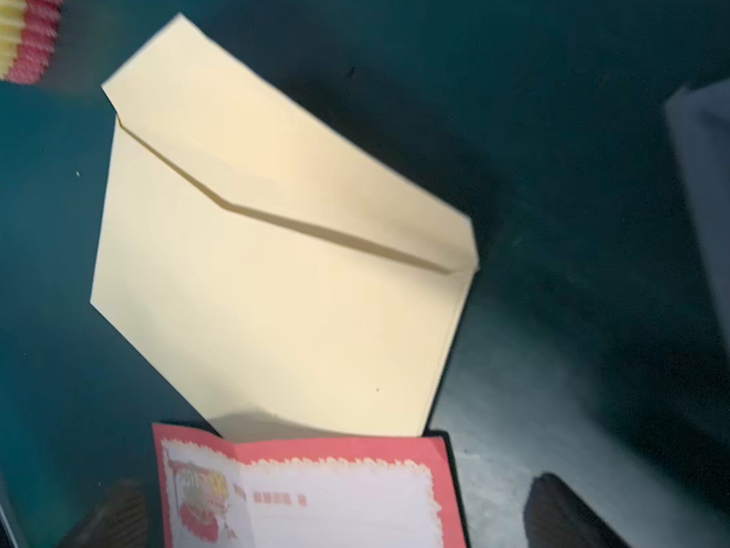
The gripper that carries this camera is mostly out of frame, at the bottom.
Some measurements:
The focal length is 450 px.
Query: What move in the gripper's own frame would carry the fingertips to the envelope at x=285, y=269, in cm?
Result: left by 1.4 cm / up by 0.5 cm / forward by 9.1 cm
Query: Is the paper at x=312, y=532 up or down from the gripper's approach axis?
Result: down
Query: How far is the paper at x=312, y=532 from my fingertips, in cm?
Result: about 9.1 cm
